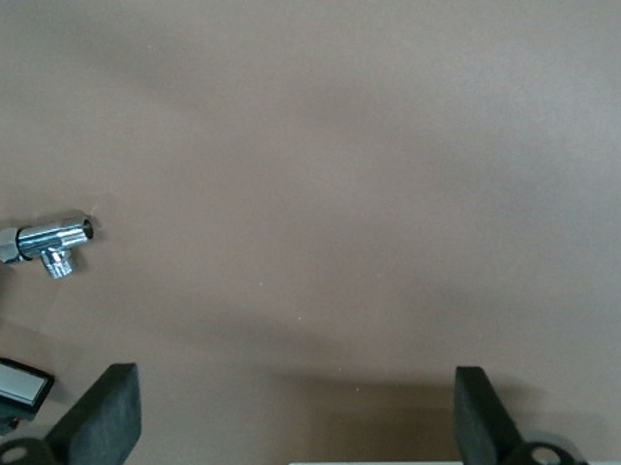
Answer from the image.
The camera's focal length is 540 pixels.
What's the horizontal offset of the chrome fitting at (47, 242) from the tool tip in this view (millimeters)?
left 180
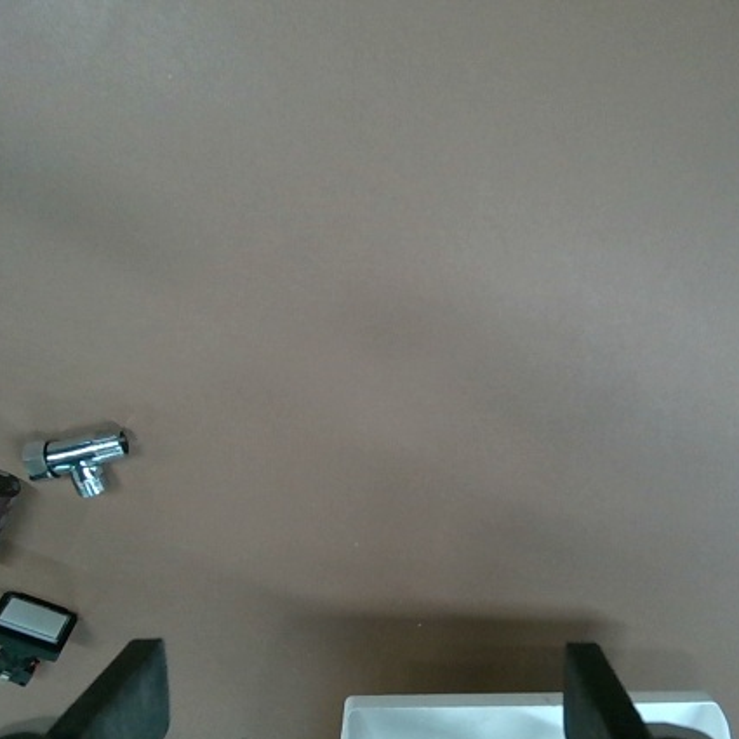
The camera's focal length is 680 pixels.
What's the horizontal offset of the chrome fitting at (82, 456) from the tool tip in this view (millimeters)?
left 187
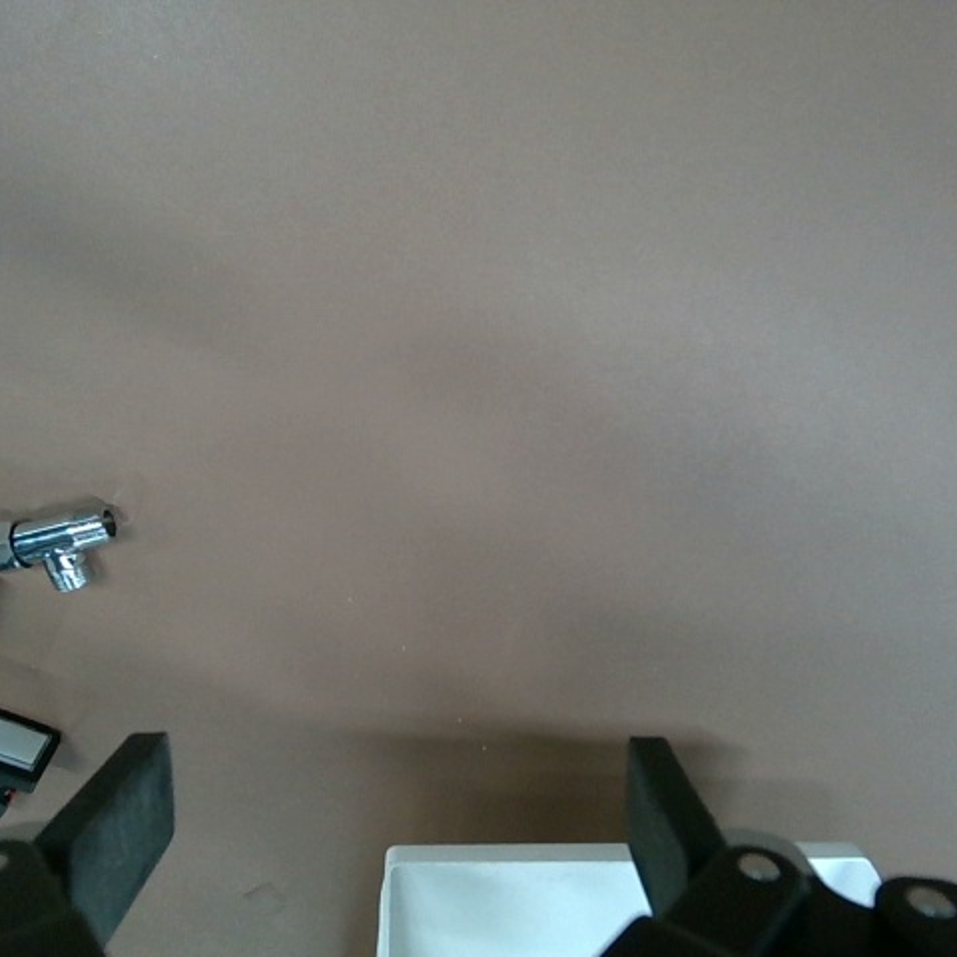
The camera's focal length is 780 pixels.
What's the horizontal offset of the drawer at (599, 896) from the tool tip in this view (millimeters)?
right 87
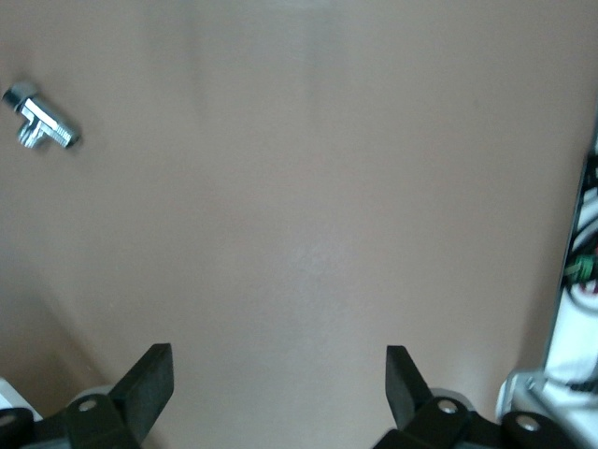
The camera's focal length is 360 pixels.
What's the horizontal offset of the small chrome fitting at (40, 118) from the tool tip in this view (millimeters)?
left 213
